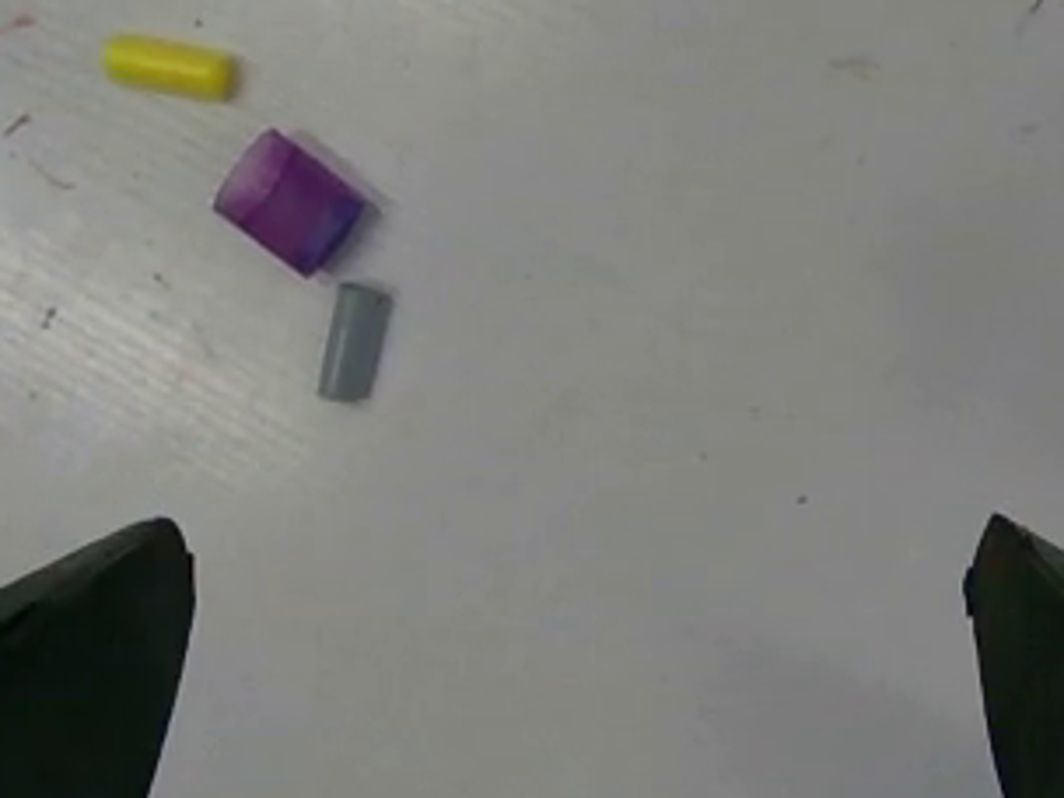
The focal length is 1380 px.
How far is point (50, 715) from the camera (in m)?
0.115
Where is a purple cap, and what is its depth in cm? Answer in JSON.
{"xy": [281, 197], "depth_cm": 35.0}
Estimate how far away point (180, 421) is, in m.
0.373
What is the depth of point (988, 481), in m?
0.358
